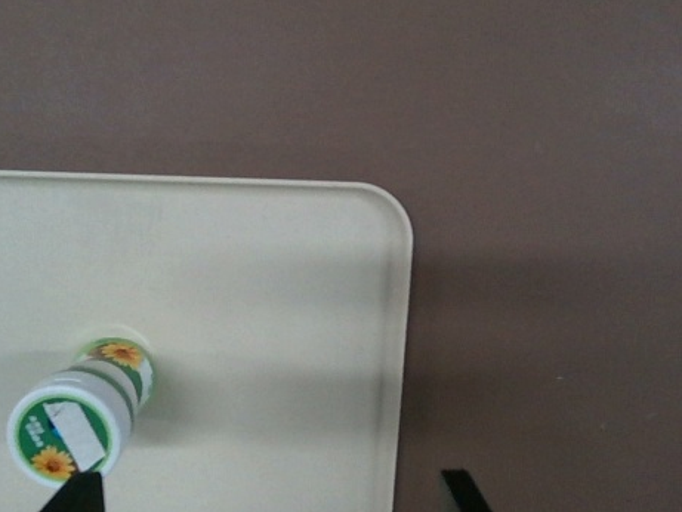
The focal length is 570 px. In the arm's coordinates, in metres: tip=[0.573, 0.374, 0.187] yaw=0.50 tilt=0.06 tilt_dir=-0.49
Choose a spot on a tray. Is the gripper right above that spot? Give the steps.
Tray: pixel (274, 293)
Where the gripper would land: (285, 310)
Error right in the image ~ -0.007 m
Error up in the image ~ 0.011 m
Image right, in the arm's axes = (cos(yaw), sin(yaw)) = (cos(0.50), sin(0.50)) = (0.878, 0.479)
Image up, in the arm's axes = (-sin(yaw), cos(yaw)) = (-0.479, 0.878)
Move = error right * image right + error up * image up = -0.007 * (0.878, 0.479) + 0.011 * (-0.479, 0.878) = (-0.011, 0.006) m
Target = tip + move = (0.573, 0.374) + (-0.011, 0.006) = (0.562, 0.380) m
Distance to move = sqrt((-0.011)**2 + 0.006**2) = 0.013 m
Lined up (within 0.02 m)? 0.013 < 0.02, so yes
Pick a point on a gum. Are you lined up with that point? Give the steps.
Gum: pixel (79, 415)
Where the gripper would land: (285, 310)
Error right in the image ~ -0.097 m
Error up in the image ~ -0.028 m
Image right, in the arm's axes = (cos(yaw), sin(yaw)) = (cos(0.50), sin(0.50)) = (0.878, 0.479)
Image up, in the arm's axes = (-sin(yaw), cos(yaw)) = (-0.479, 0.878)
Move = error right * image right + error up * image up = -0.097 * (0.878, 0.479) + (-0.028) * (-0.479, 0.878) = (-0.072, -0.071) m
Target = tip + move = (0.573, 0.374) + (-0.072, -0.071) = (0.501, 0.303) m
Distance to move = sqrt((-0.072)**2 + (-0.071)**2) = 0.101 m
Lined up (within 0.02 m)? 0.101 >= 0.02, so no
